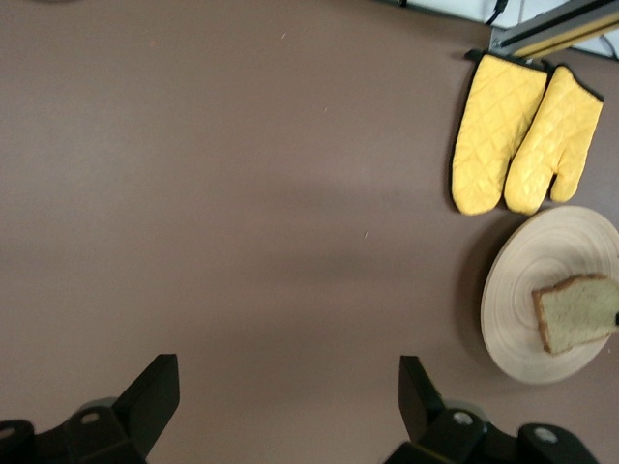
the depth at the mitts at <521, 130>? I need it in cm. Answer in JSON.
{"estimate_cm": 56.8}
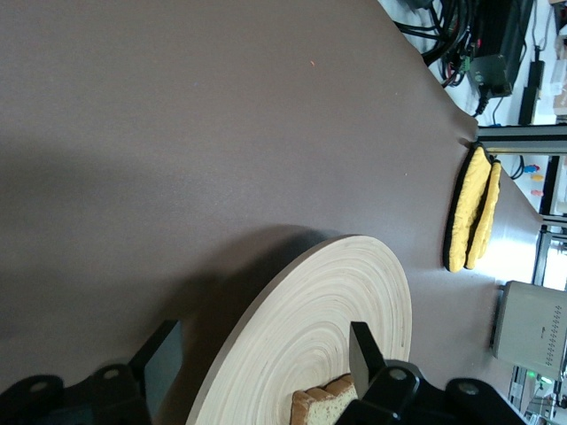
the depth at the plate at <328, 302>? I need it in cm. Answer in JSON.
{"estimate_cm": 31.2}
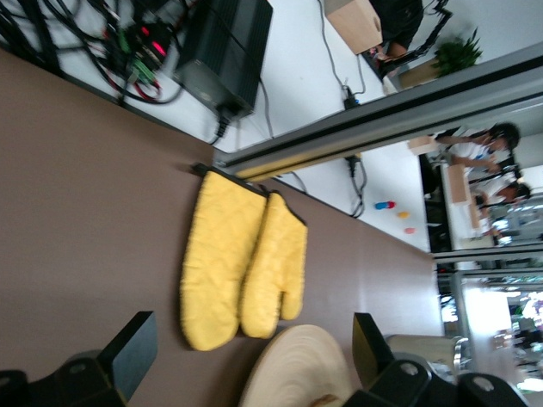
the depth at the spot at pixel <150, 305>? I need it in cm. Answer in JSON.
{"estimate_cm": 37.1}
